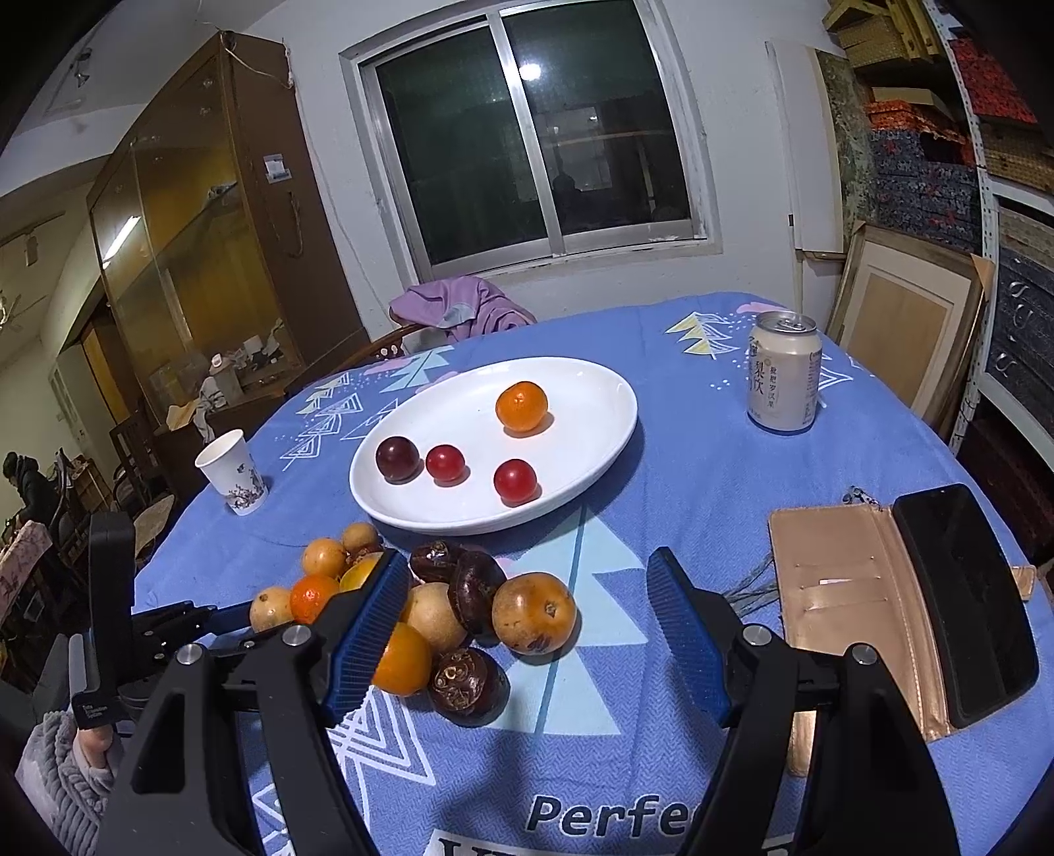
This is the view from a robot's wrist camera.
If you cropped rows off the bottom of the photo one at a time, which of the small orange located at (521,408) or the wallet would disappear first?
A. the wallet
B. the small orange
A
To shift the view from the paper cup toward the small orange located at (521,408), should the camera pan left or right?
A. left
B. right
B
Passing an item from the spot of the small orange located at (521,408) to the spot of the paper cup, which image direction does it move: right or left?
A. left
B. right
A
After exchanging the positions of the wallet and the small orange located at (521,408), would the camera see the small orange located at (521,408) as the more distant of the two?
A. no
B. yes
A
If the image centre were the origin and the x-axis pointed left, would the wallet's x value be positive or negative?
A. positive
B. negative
B
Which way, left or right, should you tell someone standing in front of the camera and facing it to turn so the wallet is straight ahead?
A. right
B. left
B
